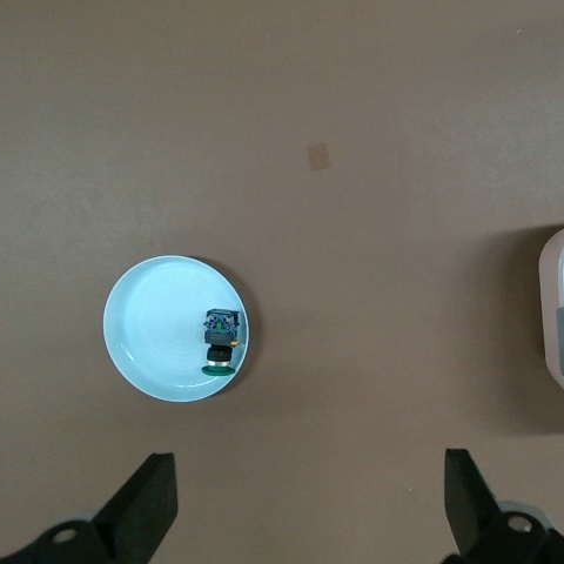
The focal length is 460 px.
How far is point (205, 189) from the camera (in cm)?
55.2
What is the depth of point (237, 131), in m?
0.540
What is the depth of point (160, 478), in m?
0.138
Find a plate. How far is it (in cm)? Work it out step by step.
Position in the image: (152, 342)
Edge pixels: (103, 329), (249, 329)
Span in the image = 249 - 103 = 146 px
Real span ≈ 18.6 cm
Distance = focal length · real span / span in the image = 460 · 18.6 / 146 = 58.6 cm
